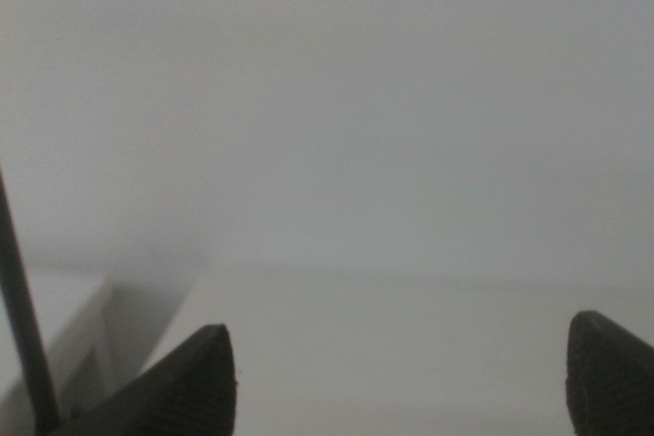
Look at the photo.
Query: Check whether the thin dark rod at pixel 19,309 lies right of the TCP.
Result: No
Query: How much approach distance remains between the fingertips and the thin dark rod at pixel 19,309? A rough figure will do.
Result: Around 28 cm forward.
